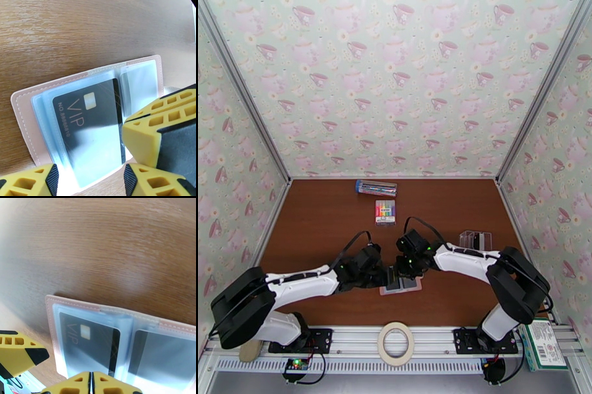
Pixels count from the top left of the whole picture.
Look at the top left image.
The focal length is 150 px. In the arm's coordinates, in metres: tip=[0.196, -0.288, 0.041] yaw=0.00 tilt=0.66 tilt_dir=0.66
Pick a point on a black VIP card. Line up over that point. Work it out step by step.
Black VIP card: pixel (87, 117)
Where the gripper would land: (76, 150)
Gap right in the image ≈ 0.009 m
Gap up in the image ≈ 0.026 m
Image right, in the arm's axes = (cos(yaw), sin(yaw)) = (cos(0.00), sin(0.00)) = (1.000, 0.000)
Image up, in the arm's axes = (-sin(yaw), cos(yaw)) = (0.000, 1.000)
Move = gap right * image right + gap up * image up = 0.009 * (1.000, 0.000) + 0.026 * (0.000, 1.000) = (0.009, 0.026) m
New position = tip + move = (0.196, -0.288) + (0.009, 0.026) = (0.205, -0.262) m
Distance to move = sqrt(0.009^2 + 0.026^2) = 0.028 m
Lined up already (within 0.02 m)? 0.028 >= 0.02, so no
